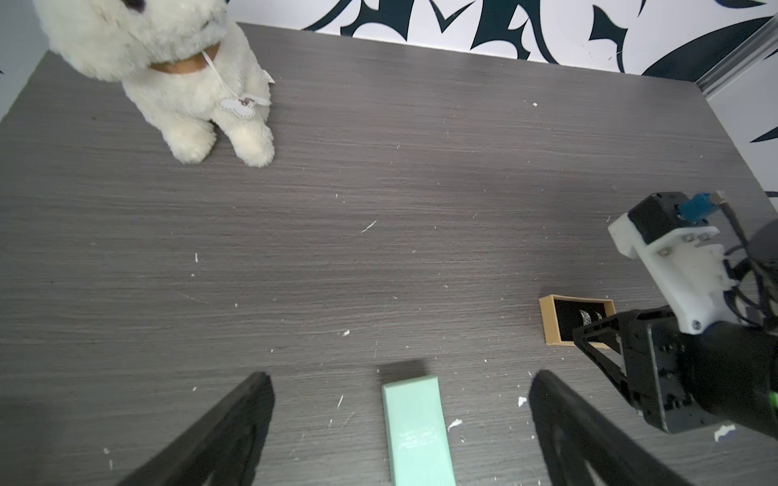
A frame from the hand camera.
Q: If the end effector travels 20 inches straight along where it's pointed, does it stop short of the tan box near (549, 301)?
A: No.
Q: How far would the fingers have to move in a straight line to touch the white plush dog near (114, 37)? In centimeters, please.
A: Around 28 centimeters.
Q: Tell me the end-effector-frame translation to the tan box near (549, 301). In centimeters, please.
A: 18 centimeters to the right; 12 centimeters down; 18 centimeters forward.
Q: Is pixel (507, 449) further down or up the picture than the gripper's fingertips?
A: Down.
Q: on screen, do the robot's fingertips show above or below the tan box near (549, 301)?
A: Below.
